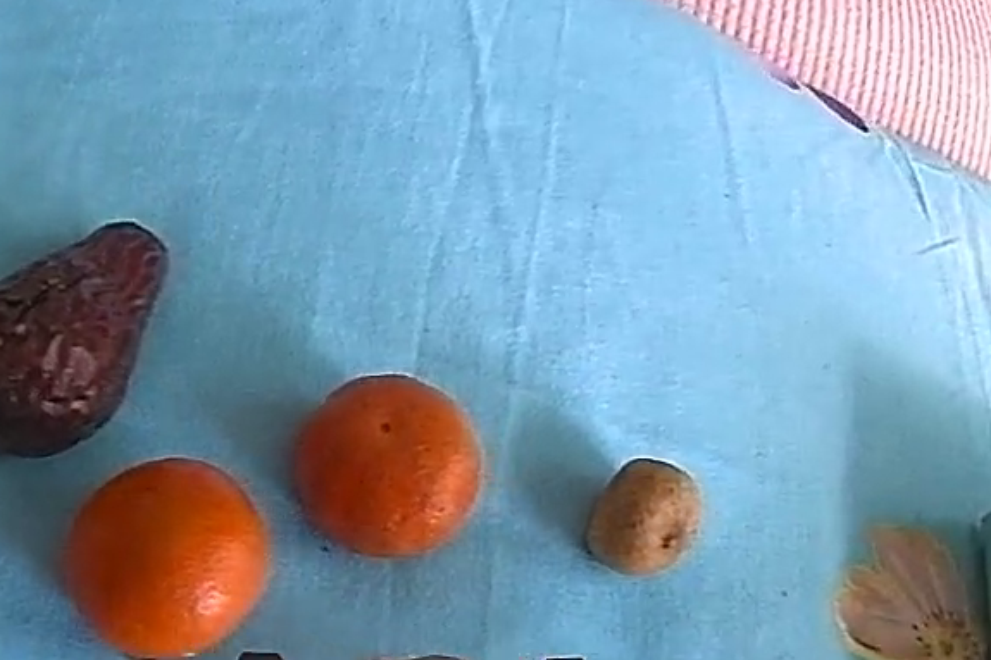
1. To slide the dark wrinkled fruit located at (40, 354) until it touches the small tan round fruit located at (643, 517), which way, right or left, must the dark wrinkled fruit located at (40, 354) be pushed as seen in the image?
right
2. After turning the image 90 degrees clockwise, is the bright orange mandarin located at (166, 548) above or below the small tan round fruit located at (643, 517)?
above
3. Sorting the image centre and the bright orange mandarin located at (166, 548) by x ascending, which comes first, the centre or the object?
the object
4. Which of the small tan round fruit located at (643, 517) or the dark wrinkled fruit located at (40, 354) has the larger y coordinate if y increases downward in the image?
the small tan round fruit
